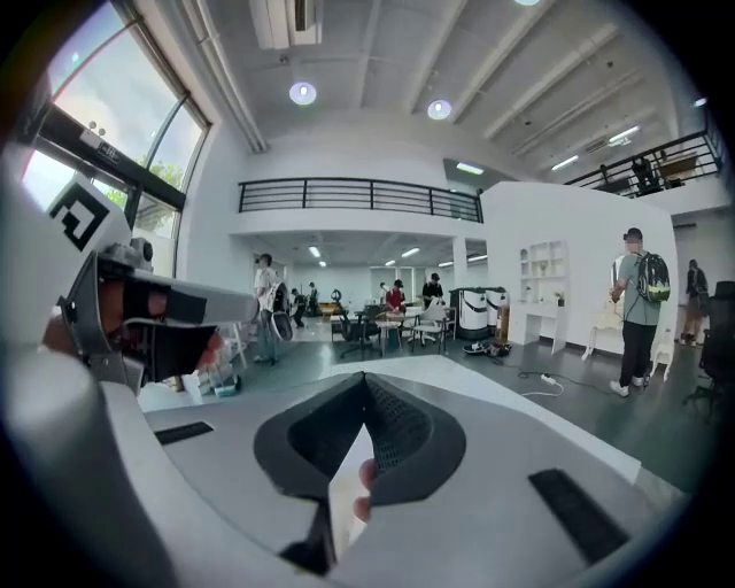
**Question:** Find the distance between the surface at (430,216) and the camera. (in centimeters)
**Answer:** Roughly 358.2 centimeters.

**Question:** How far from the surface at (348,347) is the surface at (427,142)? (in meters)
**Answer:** Roughly 5.446 meters.

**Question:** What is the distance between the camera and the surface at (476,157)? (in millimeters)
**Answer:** Roughly 3919 millimeters.

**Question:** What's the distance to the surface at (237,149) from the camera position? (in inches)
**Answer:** Roughly 106.0 inches.

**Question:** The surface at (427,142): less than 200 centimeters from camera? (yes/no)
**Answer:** No.

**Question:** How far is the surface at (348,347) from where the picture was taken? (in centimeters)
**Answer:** Roughly 319.2 centimeters.

